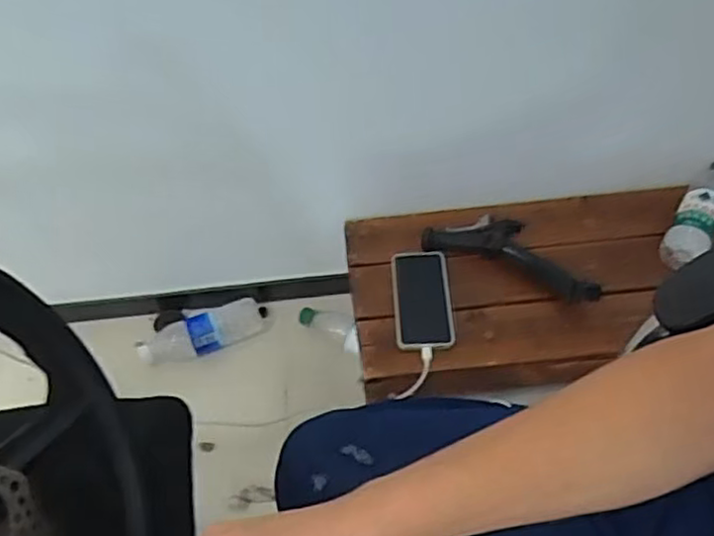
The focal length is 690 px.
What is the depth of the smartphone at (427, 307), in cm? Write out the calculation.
Opposite edges: (419, 252), (426, 347)
Physical span across the view ≈ 13.9 cm
Span in pixels = √((426 − 419)² + (347 − 252)²) = 95 px
Distance = focal length × physical span / span in pixels = 690 × 13.9 / 95 = 101.0 cm
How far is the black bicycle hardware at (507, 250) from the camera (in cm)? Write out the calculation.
Opposite edges: (423, 230), (602, 292)
Physical span across the view ≈ 28.7 cm
Span in pixels = √((602 − 423)² + (292 − 230)²) = 189 px
Distance = focal length × physical span / span in pixels = 690 × 28.7 / 189 = 104.8 cm
